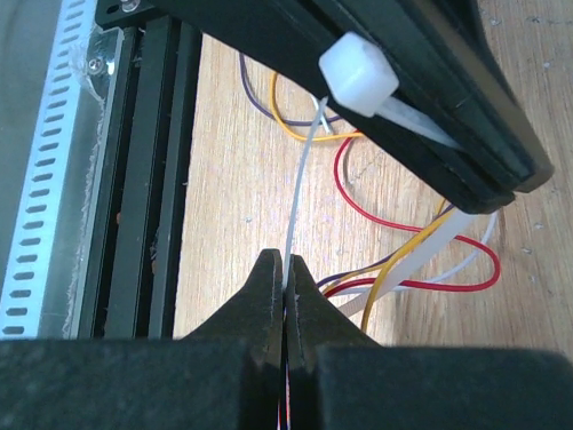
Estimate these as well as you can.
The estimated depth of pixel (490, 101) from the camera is 66mm.
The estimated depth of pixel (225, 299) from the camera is 225mm.
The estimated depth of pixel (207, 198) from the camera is 247mm.
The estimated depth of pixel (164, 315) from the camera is 235mm.
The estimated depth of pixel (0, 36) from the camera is 364mm.
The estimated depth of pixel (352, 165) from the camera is 217mm.
